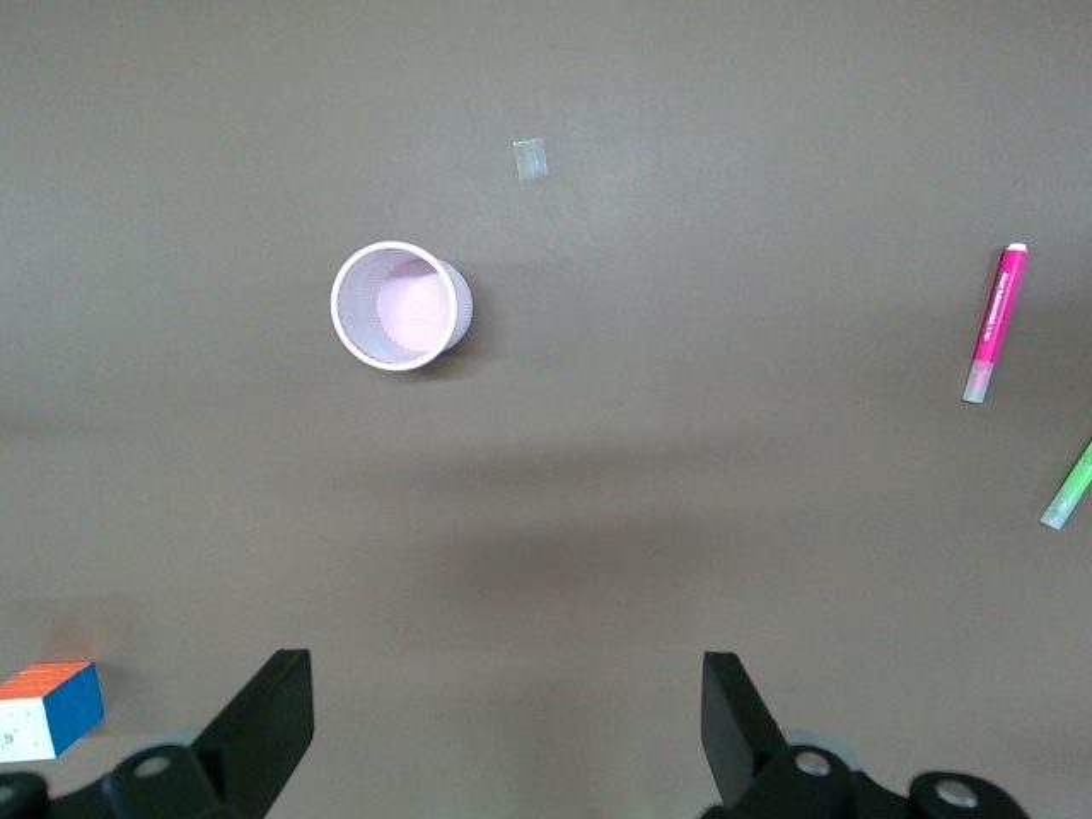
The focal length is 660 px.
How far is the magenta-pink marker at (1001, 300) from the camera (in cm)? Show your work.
Actual size: about 12.9 cm
Edge pixels: (973, 401), (1018, 244)
Size in pixels = sqrt((1018 - 973)^2 + (401 - 244)^2) = 163 px
Distance = focal length * actual size / size in pixels = 660 * 12.9 / 163 = 52.2 cm
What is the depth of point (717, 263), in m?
0.536
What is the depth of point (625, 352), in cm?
55.3
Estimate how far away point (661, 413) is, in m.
0.563
